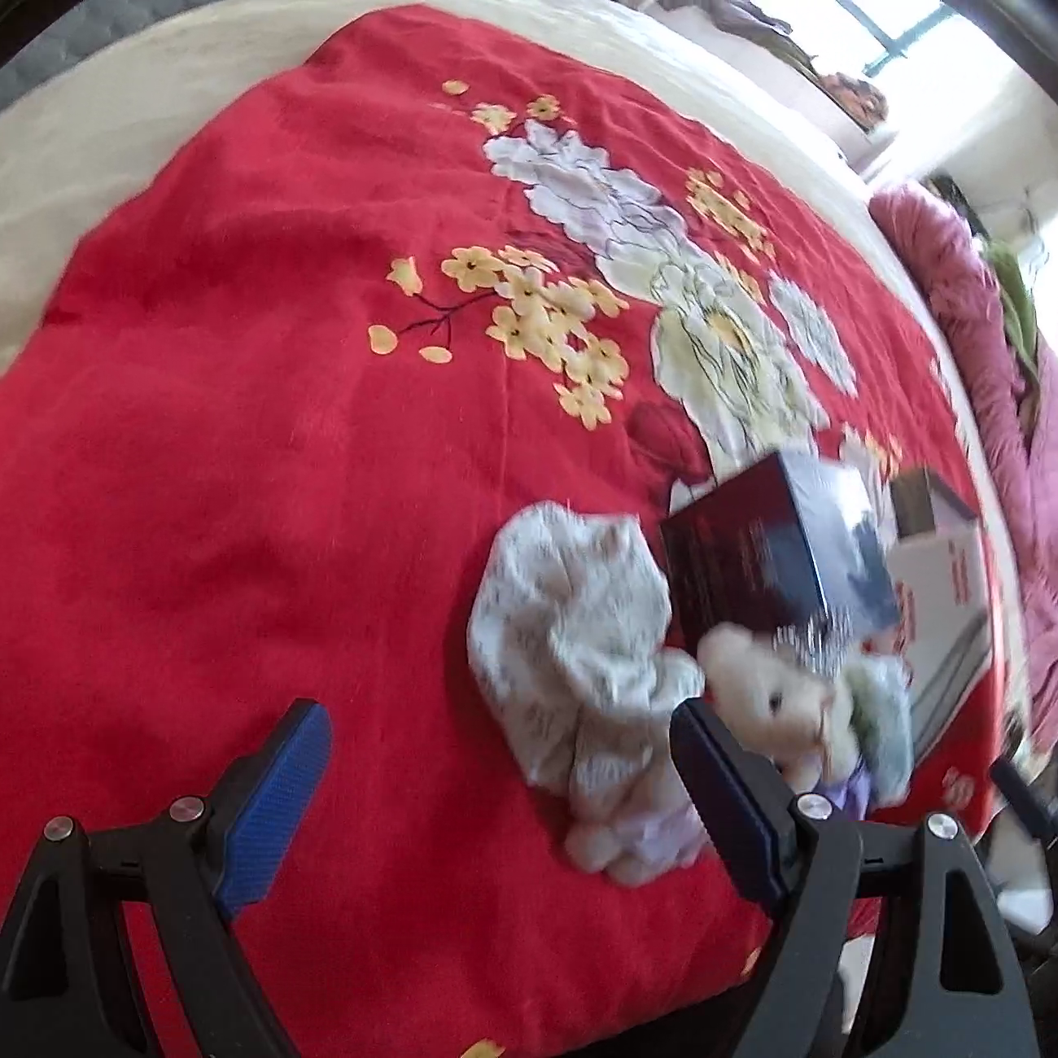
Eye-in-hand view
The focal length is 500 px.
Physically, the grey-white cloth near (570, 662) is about 87 mm in length.
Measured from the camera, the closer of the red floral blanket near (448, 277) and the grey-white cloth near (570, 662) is the grey-white cloth.
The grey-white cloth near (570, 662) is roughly 59 mm across.
